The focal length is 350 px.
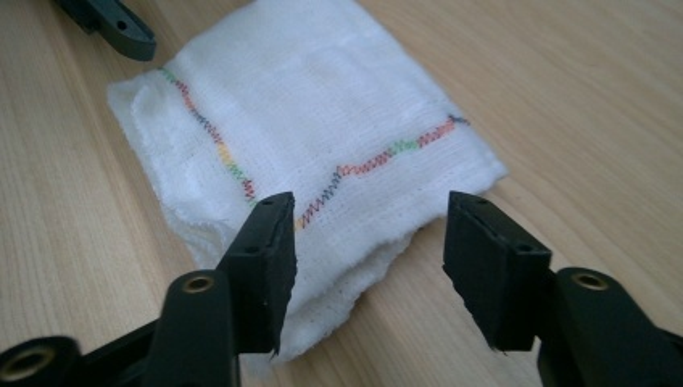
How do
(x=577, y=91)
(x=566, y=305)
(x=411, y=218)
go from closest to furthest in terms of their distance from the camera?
(x=566, y=305) → (x=411, y=218) → (x=577, y=91)

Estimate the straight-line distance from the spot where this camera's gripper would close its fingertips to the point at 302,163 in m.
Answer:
0.040

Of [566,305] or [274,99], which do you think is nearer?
[566,305]

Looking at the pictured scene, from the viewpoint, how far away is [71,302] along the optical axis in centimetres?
13.1

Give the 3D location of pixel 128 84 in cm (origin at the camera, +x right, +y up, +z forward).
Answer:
(-10.3, 5.2, 16.8)

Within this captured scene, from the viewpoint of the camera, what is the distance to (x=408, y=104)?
0.475ft

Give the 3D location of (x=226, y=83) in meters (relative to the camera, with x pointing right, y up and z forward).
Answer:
(-0.051, 0.049, 0.156)

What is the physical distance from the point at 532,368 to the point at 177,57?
20.1 cm

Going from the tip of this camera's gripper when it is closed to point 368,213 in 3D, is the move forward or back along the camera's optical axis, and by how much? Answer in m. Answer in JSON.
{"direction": "forward", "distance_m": 0.019}

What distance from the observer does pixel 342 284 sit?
0.410 ft

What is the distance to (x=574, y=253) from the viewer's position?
0.153 meters

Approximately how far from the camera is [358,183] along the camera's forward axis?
13.5 centimetres

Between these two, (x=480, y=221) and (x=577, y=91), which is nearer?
(x=480, y=221)

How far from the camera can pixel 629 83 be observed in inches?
8.25

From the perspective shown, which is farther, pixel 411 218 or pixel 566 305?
pixel 411 218

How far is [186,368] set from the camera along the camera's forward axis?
4.8 centimetres

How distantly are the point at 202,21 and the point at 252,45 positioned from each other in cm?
8.0

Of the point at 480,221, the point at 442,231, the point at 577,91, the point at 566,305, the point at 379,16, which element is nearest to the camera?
the point at 566,305

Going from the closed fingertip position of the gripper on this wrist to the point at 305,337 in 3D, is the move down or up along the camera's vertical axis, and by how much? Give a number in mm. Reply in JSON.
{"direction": "down", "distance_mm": 41}

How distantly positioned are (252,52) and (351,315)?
0.122 meters

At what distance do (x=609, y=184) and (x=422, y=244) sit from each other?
0.340 ft

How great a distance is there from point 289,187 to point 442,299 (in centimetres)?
7.5

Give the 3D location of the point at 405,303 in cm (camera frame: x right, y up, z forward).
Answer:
(2.5, -4.4, 13.8)

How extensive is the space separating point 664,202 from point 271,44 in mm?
202

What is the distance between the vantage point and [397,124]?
142mm

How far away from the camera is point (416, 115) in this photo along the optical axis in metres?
0.143

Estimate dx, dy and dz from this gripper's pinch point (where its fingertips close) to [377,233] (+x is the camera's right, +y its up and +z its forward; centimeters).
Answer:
(0.5, -0.8, 1.6)
